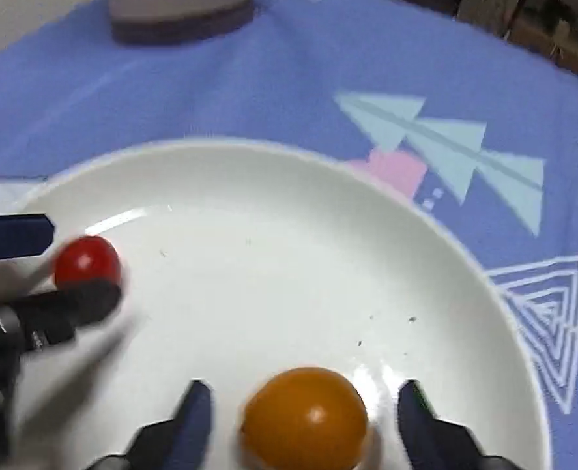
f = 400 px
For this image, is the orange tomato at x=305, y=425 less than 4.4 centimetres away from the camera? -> No
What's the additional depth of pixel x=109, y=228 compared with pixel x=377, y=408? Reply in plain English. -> 4.0 centimetres behind.
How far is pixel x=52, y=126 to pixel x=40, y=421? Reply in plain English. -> Just about 22.6 centimetres.
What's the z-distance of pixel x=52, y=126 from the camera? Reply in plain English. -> I'd say 26.4 centimetres.
